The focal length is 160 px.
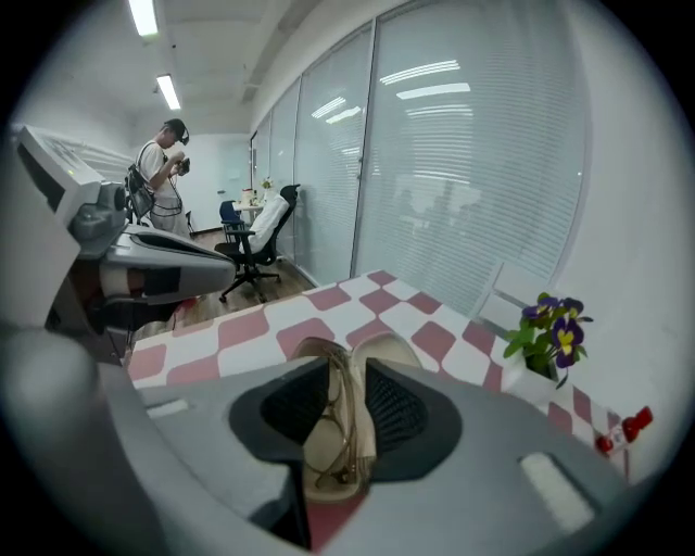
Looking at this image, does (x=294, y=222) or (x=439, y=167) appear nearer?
(x=439, y=167)

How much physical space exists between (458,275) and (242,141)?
5115 millimetres

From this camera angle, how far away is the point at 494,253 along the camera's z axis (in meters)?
0.523

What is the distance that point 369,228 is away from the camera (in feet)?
3.339

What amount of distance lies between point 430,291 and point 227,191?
4783mm

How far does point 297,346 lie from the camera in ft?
0.731

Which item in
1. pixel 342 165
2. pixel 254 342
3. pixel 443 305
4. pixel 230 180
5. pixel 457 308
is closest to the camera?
pixel 254 342

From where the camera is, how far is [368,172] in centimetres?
89.4

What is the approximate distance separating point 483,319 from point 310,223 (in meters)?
1.576

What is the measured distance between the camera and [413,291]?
0.387 meters

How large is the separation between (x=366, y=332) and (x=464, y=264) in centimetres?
62.1

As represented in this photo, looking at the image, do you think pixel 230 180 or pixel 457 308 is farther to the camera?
pixel 230 180

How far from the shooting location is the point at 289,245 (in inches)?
83.93

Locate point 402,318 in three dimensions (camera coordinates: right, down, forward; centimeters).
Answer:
(10.0, 7.4, 29.9)

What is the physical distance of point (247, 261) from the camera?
4.341ft

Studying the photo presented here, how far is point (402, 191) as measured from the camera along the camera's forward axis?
771mm

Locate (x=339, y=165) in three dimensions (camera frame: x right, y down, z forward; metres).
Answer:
(-0.073, -0.828, 1.049)
